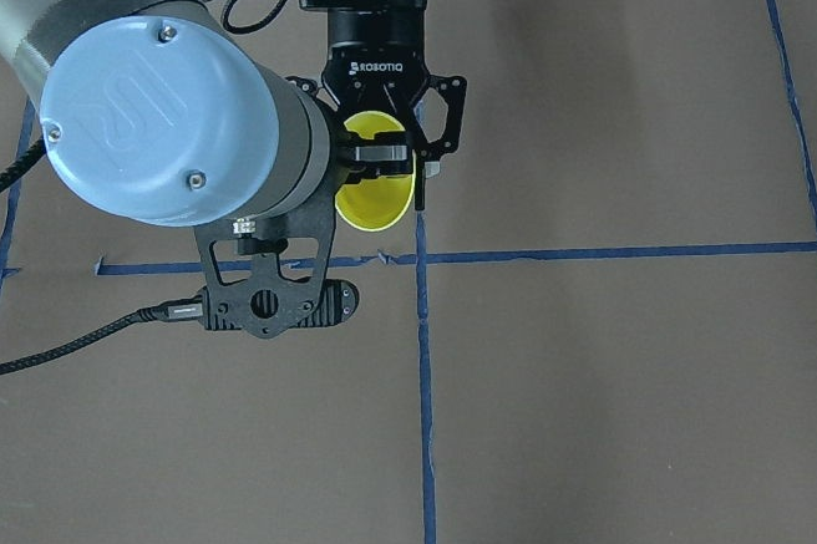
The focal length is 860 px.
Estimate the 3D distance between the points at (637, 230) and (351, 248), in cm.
28.2
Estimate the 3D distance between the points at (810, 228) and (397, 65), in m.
0.47
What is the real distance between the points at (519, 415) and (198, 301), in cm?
40.3
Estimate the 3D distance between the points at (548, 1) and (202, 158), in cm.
70.4
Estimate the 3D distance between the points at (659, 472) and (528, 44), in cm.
45.1
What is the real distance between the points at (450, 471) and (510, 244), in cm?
21.8
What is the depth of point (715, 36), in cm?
95.8
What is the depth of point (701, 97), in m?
0.92
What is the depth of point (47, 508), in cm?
72.9
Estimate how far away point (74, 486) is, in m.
0.74
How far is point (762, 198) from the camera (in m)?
0.88
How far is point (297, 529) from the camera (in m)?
0.73
